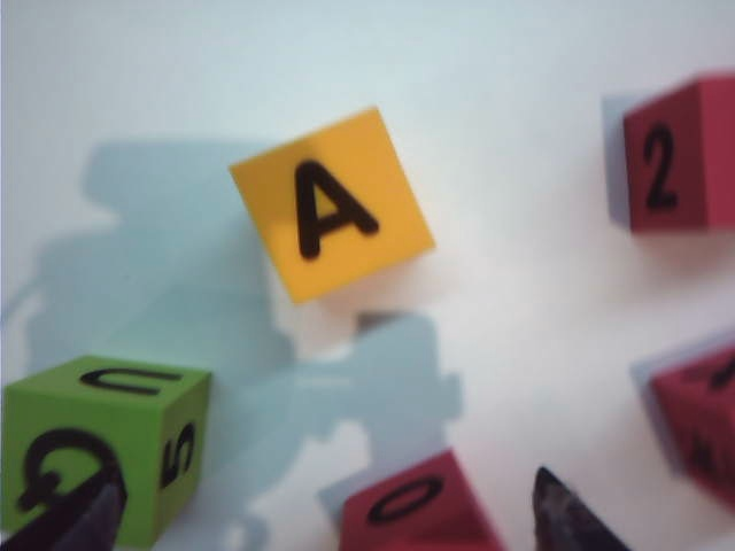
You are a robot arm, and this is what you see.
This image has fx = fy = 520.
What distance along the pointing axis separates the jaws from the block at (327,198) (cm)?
Approximately 8.8 cm.
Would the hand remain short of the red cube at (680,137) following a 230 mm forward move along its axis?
no
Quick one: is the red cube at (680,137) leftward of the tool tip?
no
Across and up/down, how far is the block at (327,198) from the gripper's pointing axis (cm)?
Left by 0.7 cm; up by 2.2 cm.
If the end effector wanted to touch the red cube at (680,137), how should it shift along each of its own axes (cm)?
Right by 10.8 cm; up by 3.6 cm; forward by 11.0 cm.
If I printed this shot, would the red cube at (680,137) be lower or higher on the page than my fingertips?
Higher.
